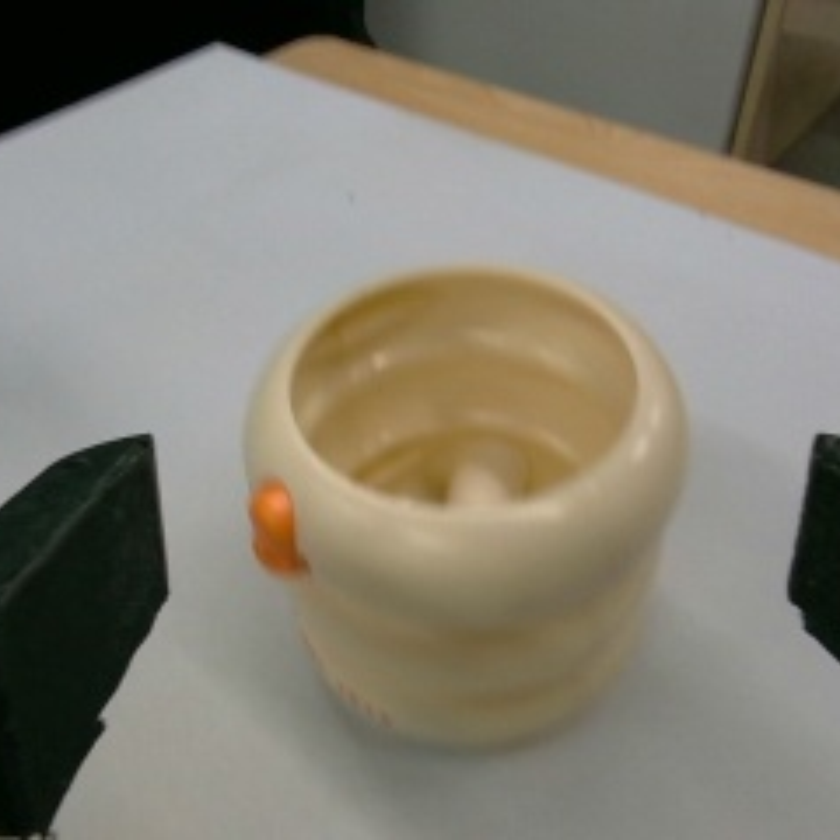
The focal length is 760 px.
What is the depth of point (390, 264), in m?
0.374
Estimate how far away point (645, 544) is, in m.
0.158
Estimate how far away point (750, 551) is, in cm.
24.9
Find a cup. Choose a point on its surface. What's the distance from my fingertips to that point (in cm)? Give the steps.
Where the fingertips would meet: at (468, 464), depth ≈ 11.2 cm
Cup: at (467, 418), depth ≈ 22.8 cm
Ahead = object depth − fingertip depth = 22.8 − 11.2 = 11.6 cm
Right of the fingertips ≈ 0.9 cm
Down from the fingertips ≈ -0.7 cm
Straight-line distance = √(ahead² + right² + down²) = √(11.6² + 0.9² + (-0.7)²) = 11.7 cm
